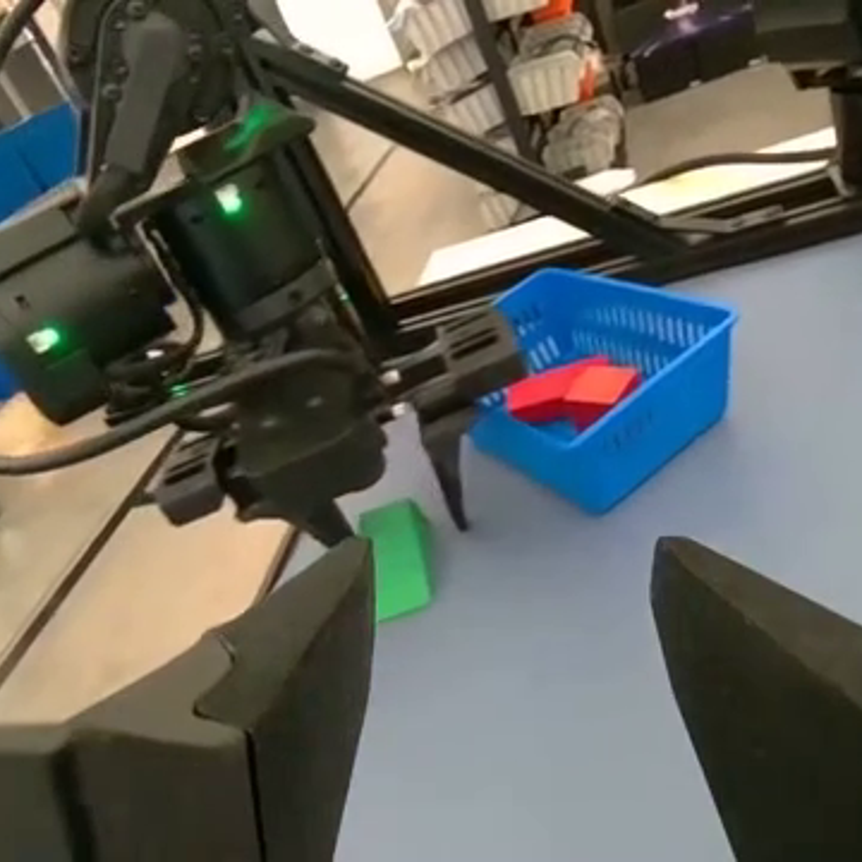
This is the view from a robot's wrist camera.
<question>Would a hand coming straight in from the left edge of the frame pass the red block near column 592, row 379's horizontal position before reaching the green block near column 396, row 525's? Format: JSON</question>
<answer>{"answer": "no"}</answer>
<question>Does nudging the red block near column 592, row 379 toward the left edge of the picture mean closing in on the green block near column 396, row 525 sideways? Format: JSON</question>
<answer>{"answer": "yes"}</answer>
